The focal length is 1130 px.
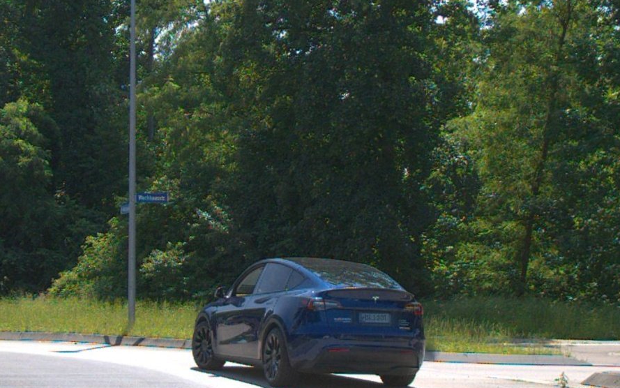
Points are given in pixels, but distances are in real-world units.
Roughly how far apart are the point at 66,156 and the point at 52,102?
2942mm

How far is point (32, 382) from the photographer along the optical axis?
43.3ft

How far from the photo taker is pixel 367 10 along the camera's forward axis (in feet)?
115

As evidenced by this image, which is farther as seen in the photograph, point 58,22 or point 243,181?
point 58,22

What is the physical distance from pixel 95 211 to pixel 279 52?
17.2m

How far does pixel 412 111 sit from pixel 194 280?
28.4 feet

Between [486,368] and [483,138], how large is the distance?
2125 centimetres

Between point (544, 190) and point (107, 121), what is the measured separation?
73.2 ft

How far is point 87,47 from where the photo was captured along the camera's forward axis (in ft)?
185

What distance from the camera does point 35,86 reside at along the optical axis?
6182 cm

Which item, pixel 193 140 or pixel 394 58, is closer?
pixel 394 58

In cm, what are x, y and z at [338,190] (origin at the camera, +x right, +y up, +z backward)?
(86, 8, -3436)

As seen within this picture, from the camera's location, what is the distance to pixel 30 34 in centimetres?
5550

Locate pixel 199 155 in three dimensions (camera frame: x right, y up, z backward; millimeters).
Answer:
(-4150, 1361, -42007)

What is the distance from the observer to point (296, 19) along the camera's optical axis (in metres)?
35.6

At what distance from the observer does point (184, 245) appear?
3763 centimetres

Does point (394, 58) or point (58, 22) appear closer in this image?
point (394, 58)

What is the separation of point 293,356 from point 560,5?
27.7 meters

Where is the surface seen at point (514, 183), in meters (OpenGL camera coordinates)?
(6.86, 0.31, -38.85)

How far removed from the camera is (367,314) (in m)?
13.5

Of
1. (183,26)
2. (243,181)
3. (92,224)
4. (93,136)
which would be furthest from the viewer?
(93,136)

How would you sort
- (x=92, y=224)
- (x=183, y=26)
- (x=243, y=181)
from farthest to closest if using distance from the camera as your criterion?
(x=92, y=224) → (x=183, y=26) → (x=243, y=181)

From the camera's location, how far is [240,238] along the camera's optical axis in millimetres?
35868
